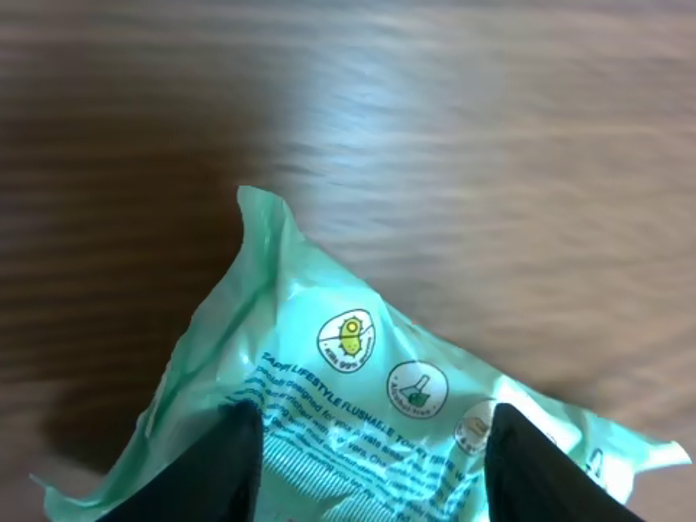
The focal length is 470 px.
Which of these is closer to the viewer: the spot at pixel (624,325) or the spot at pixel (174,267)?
The spot at pixel (174,267).
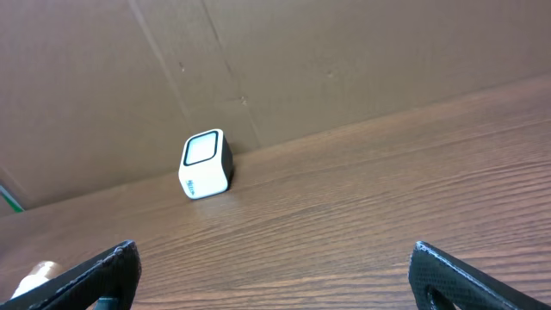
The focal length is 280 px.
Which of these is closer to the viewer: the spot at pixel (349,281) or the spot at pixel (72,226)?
The spot at pixel (349,281).
